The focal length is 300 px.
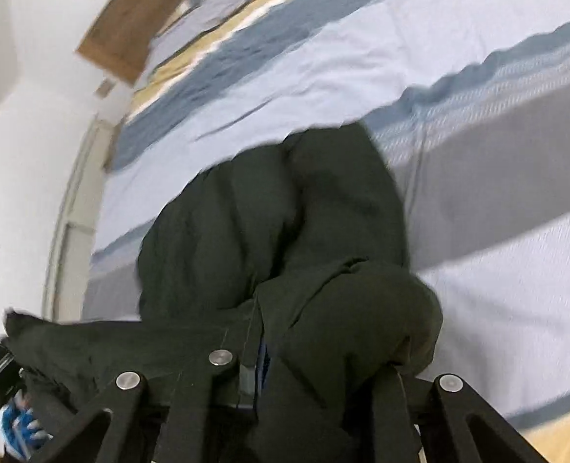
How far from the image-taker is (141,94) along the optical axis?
1.219m

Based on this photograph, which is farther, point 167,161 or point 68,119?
point 68,119

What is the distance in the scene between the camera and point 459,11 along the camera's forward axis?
0.347m

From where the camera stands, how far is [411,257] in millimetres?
311

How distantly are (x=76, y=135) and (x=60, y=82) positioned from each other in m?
0.411

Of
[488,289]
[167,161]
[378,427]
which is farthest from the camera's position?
[167,161]

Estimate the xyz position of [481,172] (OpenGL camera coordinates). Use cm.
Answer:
(22.0, 6.4, -28.1)

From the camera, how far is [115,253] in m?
0.813

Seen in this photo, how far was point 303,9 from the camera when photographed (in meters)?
0.640

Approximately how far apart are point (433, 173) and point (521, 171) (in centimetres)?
11.0

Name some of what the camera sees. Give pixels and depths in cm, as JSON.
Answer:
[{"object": "bed", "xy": [503, 94], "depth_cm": 27.7}]

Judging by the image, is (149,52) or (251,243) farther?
(149,52)

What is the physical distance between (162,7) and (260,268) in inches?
60.46

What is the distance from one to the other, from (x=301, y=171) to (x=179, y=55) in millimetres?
1098

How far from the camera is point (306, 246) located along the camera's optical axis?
1.023ft

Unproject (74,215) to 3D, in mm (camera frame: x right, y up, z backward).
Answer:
(-1259, 82, -1480)

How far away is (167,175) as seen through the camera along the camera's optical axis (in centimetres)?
74.8

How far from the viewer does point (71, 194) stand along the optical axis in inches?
58.72
